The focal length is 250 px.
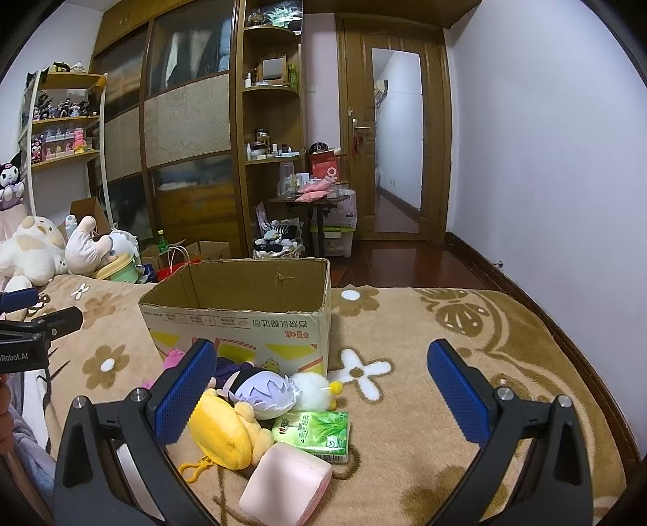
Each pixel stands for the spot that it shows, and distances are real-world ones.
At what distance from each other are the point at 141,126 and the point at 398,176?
1.951 meters

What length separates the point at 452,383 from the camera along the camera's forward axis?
3.02 inches

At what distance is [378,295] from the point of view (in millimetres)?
459

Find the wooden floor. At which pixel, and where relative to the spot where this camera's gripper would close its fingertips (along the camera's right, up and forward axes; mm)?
[404,263], offset (579, 74, 1560)

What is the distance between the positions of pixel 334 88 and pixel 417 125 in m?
0.713

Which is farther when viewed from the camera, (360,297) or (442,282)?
(442,282)

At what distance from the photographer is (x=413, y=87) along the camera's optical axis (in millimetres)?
1511

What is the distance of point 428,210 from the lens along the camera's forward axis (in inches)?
75.74

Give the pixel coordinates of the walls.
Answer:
[546,142]

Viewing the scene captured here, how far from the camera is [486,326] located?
1.151 feet

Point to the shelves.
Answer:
(61, 121)

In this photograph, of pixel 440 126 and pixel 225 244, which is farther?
pixel 440 126

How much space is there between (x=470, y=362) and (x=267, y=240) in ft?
4.099

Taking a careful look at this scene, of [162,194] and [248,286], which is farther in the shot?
[162,194]

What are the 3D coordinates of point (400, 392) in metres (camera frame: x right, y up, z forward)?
(0.093, -0.148, 0.262)

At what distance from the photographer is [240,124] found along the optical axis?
3.741 ft

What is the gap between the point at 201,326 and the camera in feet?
0.849

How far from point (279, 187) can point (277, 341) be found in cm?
123.6

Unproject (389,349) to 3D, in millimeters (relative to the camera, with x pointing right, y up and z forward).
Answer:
(95, -114, 333)

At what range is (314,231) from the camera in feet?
5.332
